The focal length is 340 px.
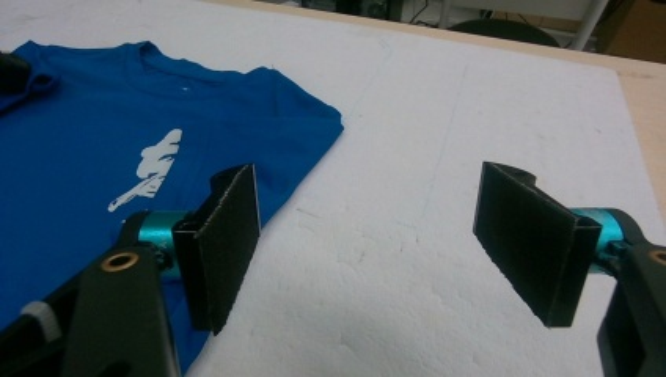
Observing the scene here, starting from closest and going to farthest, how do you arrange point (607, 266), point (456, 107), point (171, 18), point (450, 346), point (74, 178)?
point (607, 266) < point (450, 346) < point (74, 178) < point (456, 107) < point (171, 18)

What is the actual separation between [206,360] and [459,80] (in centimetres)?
27.5

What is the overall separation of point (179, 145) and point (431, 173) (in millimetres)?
164

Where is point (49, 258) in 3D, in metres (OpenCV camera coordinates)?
(-0.140, 0.034, 0.168)

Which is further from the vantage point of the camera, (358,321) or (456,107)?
(456,107)

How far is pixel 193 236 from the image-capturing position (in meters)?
0.072

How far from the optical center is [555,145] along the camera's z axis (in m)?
0.231

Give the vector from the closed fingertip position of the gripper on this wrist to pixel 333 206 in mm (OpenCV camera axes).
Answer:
(-8, 1, 81)

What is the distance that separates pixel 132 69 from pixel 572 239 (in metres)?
0.340

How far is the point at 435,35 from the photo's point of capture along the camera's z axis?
1.179 ft

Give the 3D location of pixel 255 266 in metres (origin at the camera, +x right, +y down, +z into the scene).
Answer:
(-0.037, 0.038, 0.167)

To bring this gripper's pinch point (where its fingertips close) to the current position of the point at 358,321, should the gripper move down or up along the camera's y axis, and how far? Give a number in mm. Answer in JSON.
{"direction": "down", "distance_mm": 49}

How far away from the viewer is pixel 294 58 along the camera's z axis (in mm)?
321

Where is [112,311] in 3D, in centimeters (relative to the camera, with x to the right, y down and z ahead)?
(-3.5, 2.0, 5.4)

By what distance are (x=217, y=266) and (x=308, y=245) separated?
0.317ft

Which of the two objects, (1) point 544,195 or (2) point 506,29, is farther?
(2) point 506,29

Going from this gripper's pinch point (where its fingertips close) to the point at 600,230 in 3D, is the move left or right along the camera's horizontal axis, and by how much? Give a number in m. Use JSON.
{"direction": "right", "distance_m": 0.045}

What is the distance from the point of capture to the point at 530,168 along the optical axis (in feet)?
0.703

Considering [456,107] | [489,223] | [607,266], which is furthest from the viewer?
[456,107]

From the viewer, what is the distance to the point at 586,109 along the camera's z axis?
0.262 m

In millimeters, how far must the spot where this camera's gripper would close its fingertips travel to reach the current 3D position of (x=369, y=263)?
63

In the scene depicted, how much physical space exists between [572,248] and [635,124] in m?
0.257

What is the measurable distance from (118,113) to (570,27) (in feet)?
6.236

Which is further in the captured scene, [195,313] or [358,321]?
[358,321]

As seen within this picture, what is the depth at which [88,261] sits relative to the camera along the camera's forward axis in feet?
0.545

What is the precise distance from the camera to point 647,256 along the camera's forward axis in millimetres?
64

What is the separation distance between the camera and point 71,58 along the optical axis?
0.313 meters
